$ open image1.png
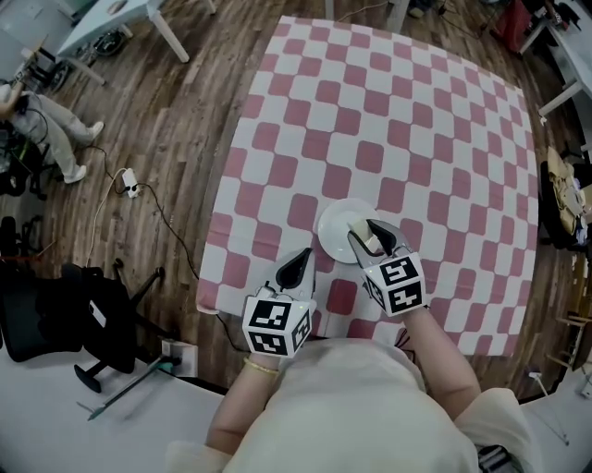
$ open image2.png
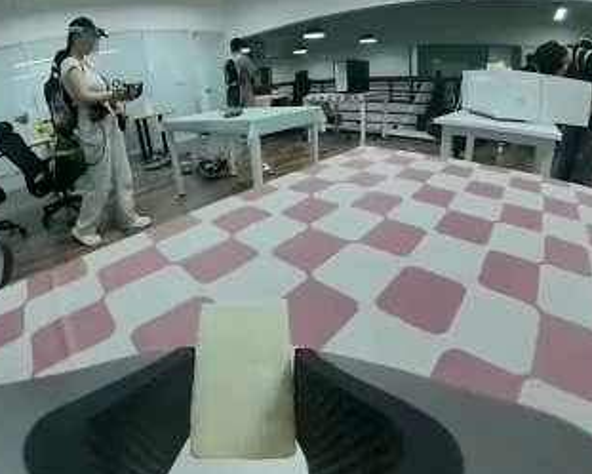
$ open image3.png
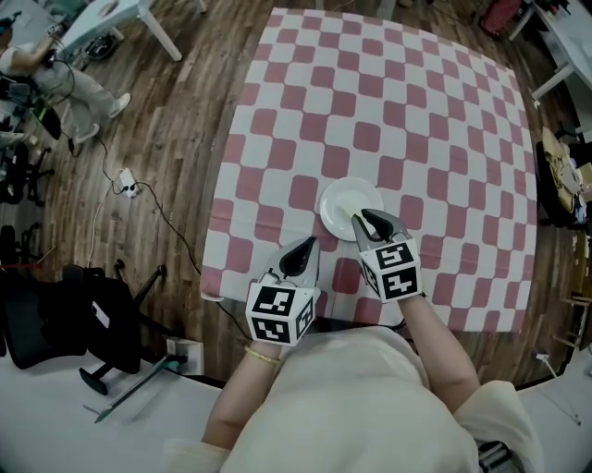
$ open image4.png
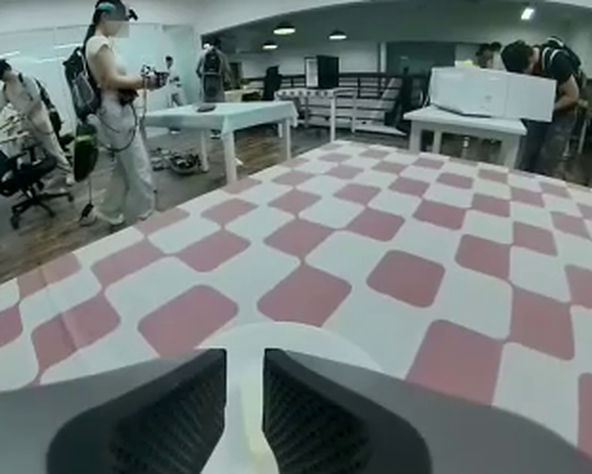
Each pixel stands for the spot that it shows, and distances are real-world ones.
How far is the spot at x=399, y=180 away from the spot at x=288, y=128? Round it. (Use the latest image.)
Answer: 185 cm
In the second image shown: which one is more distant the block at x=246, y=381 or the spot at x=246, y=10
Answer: the spot at x=246, y=10
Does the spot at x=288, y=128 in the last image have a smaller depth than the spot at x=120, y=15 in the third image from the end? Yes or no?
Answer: yes
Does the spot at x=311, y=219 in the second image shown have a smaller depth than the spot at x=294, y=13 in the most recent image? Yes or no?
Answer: yes
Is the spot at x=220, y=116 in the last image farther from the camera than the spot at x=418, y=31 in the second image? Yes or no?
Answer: no
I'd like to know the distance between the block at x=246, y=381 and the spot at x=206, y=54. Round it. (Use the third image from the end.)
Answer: 639 cm
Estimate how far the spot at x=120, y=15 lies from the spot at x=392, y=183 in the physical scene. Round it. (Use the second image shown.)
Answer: 588 cm
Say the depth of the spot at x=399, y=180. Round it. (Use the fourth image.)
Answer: 55 cm
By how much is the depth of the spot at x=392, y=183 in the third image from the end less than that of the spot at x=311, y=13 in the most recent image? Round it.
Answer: 401 cm
